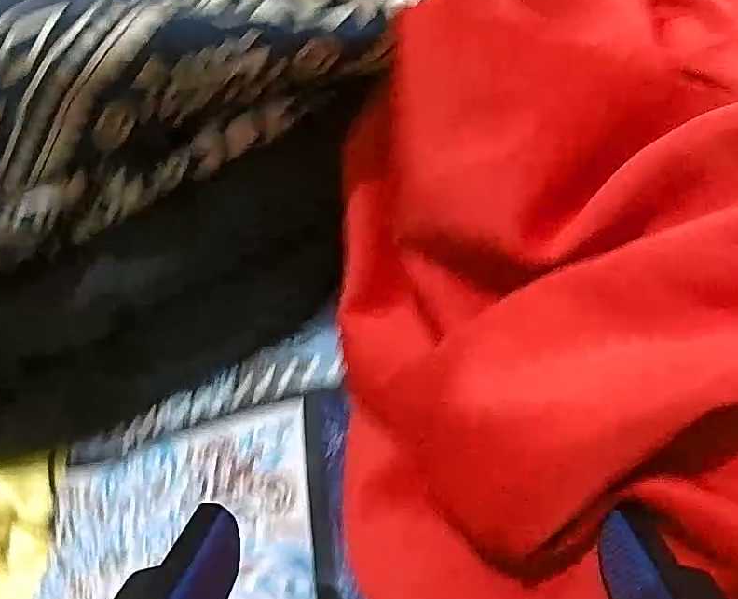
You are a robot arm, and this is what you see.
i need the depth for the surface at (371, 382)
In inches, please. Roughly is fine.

Roughly 6 inches from the viewpoint.

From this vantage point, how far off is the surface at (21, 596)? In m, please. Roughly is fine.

Looks like 0.18 meters.

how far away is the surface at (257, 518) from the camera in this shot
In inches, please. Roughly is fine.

7 inches from the camera.

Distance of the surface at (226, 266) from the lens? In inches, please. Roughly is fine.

The camera is 8 inches from the surface at (226, 266).

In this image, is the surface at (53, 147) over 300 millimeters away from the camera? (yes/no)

No.

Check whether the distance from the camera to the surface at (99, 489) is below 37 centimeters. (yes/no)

Yes.

